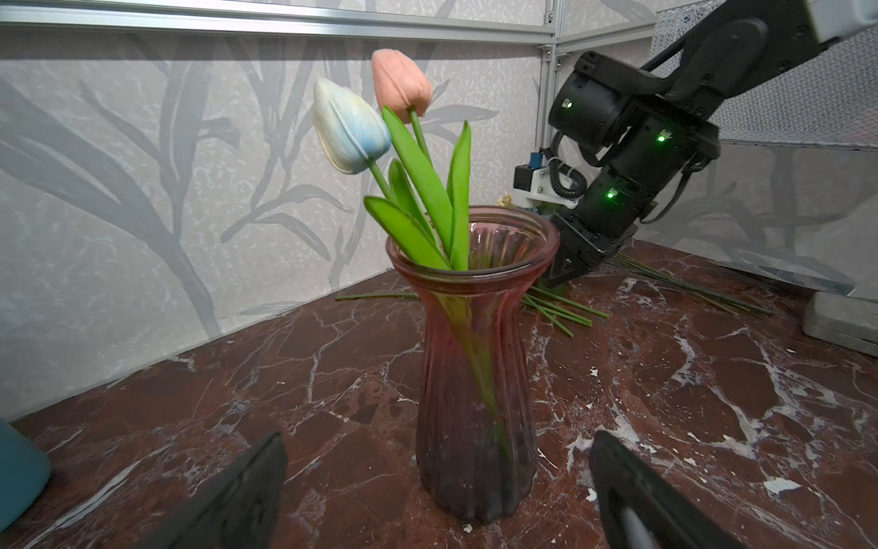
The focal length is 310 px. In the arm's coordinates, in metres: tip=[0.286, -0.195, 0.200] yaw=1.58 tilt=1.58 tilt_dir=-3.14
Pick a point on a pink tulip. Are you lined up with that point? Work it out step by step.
Pink tulip: pixel (401, 86)
Going straight down, the gripper lands: below the image
Error right in the image ~ -0.013 m
Error up in the image ~ 0.141 m
Image right, in the arm's axes = (cos(yaw), sin(yaw)) = (cos(1.58), sin(1.58)) = (-0.009, 1.000)
Image up, in the arm's axes = (-sin(yaw), cos(yaw)) = (-1.000, -0.009)
Move = error right * image right + error up * image up = -0.013 * (-0.009, 1.000) + 0.141 * (-1.000, -0.009) = (-0.141, -0.014) m
New position = tip + move = (0.286, -0.195) + (-0.141, -0.014) = (0.145, -0.209) m
Length of the move = sqrt((-0.141)**2 + (-0.014)**2) = 0.142 m
Lined up (within 0.02 m)? 0.142 >= 0.02, so no
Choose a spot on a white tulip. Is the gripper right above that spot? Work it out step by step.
White tulip: pixel (349, 128)
Going straight down, the gripper lands: below the image
Error right in the image ~ -0.036 m
Error up in the image ~ 0.101 m
Image right, in the arm's axes = (cos(yaw), sin(yaw)) = (cos(1.58), sin(1.58)) = (-0.009, 1.000)
Image up, in the arm's axes = (-sin(yaw), cos(yaw)) = (-1.000, -0.009)
Move = error right * image right + error up * image up = -0.036 * (-0.009, 1.000) + 0.101 * (-1.000, -0.009) = (-0.101, -0.037) m
New position = tip + move = (0.286, -0.195) + (-0.101, -0.037) = (0.185, -0.232) m
Length of the move = sqrt((-0.101)**2 + (-0.037)**2) = 0.108 m
Lined up (within 0.02 m)? 0.108 >= 0.02, so no
